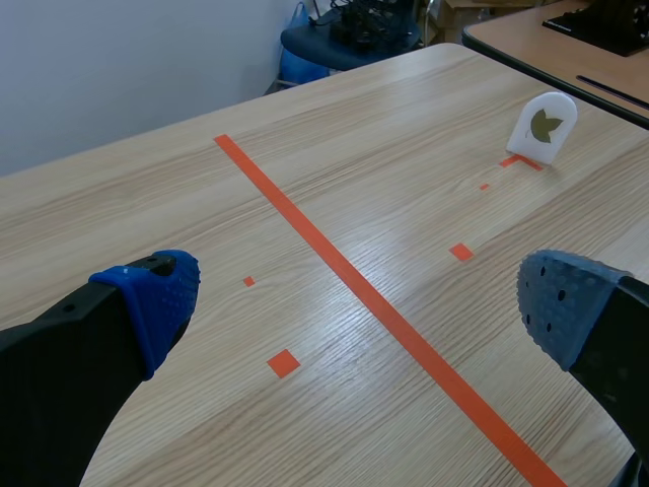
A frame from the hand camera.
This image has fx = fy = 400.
Operator: What distance separates the point at 125,307 from the camera? Give it in centimetres. Number only.
Robot: 8.7
Operator: Does the point at 403,347 lie beyond 80 cm of the camera? Reply YES or NO.
Robot: NO
Operator: Which of these is closer to the viewer: the point at 302,215 or the point at 169,142?
Robot: point at 302,215
Operator: How far away does the point at 248,31 sit from the point where this was shot? Give it in centimetres. Number only.
Robot: 157.2
